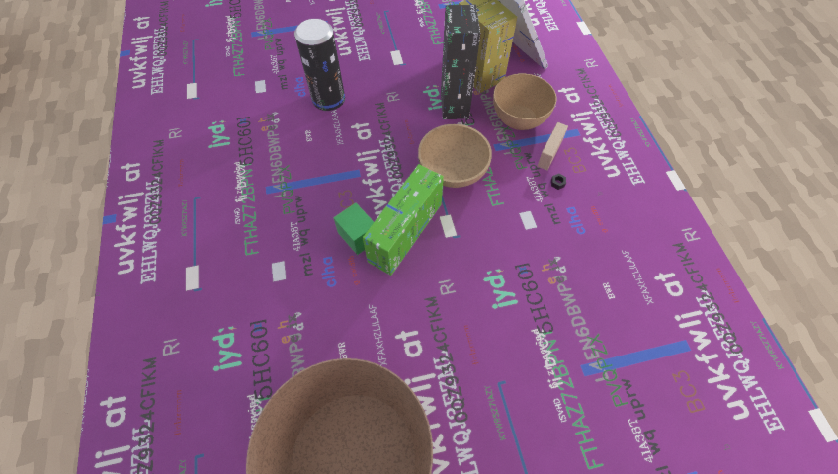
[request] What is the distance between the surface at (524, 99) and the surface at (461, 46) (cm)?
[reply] 17.0 centimetres
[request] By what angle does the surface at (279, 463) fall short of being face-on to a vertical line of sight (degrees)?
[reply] 76 deg
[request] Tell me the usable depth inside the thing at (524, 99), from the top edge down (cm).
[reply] 4.6 centimetres
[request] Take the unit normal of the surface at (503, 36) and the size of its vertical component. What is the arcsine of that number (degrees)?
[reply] 0 deg
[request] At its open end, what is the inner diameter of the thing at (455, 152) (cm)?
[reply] 9.8 centimetres
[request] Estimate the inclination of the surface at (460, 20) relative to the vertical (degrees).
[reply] 90 deg
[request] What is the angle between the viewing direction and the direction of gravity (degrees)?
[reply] 29 deg
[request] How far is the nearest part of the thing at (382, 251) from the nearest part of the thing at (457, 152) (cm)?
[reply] 1.3 centimetres
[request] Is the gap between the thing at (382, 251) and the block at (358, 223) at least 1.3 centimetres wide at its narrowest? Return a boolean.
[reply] False
